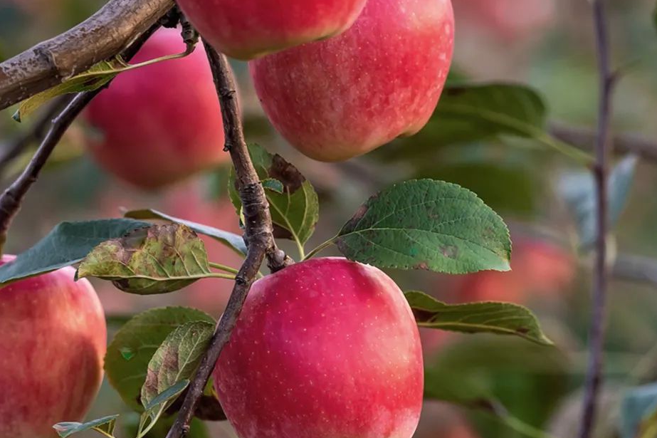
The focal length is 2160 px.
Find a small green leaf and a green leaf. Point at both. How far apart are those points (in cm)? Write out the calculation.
Small green leaf: pixel (426, 230), depth ≈ 81.5 cm
Green leaf: pixel (48, 256), depth ≈ 83.2 cm
Offset in the image plane ≈ 14.5 cm
Depth offset = 83.2 - 81.5 = 1.7 cm
Total distance = √(offset in the image plane² + depth offset²) = √(14.5² + 1.7²) = 14.6 cm
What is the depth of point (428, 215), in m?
0.820
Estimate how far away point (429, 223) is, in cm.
81.7
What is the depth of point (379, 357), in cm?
81.7
